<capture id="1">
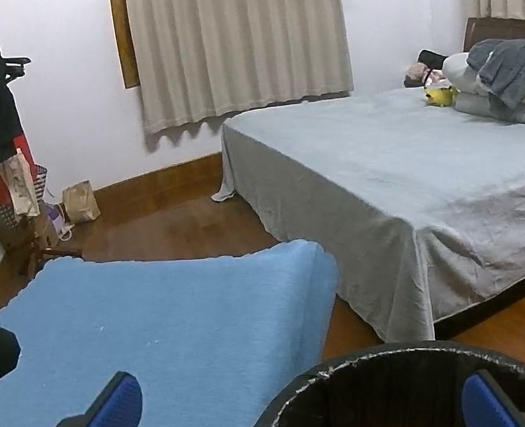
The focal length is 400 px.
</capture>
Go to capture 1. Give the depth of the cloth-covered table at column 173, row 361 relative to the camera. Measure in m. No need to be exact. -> 0.4 metres
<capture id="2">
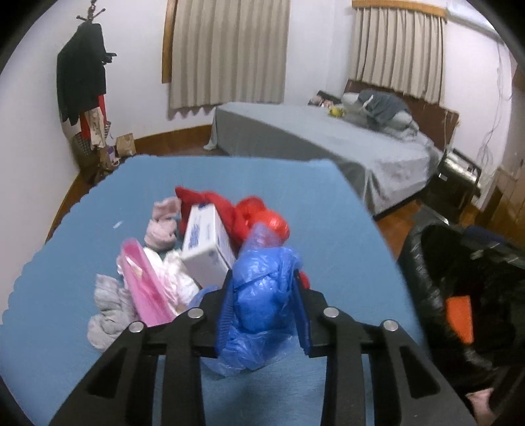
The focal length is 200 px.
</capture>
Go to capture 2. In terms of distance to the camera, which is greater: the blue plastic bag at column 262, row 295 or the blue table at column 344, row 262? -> the blue table
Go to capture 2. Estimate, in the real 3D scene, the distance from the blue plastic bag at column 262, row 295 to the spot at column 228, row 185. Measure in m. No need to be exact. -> 0.3 metres
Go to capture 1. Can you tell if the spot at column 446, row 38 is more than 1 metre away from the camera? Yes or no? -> yes
